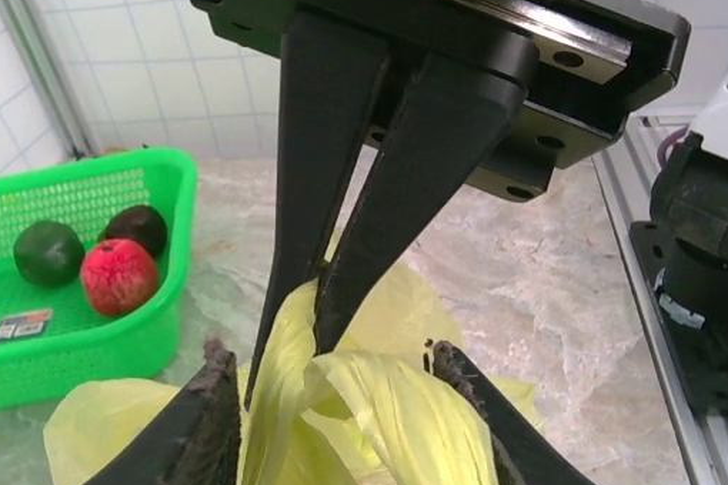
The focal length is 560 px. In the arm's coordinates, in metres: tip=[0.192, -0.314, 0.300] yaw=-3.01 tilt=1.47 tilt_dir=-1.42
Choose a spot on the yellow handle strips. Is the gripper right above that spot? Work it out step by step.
Yellow handle strips: at (414, 427)
Spot straight below the gripper: below the image
Gap right in the image ≈ 0.013 m
Gap up in the image ≈ -0.018 m, ignoring height (the point only appears above the landing spot because of the viewpoint)
Image right, in the arm's axes = (cos(yaw), sin(yaw)) = (cos(-3.01), sin(-3.01)) = (-0.991, -0.131)
Image up, in the arm's axes = (-sin(yaw), cos(yaw)) = (0.131, -0.991)
Move = gap right × image right + gap up × image up = 0.013 × (-0.991, -0.131) + (-0.018) × (0.131, -0.991) = (-0.015, 0.016) m
Target = tip + move = (0.192, -0.314) + (-0.015, 0.016) = (0.177, -0.298) m
Length of the move = √((-0.015)² + 0.016²) = 0.022 m
Lined up (within 0.02 m)? 0.022 ≥ 0.02, so no
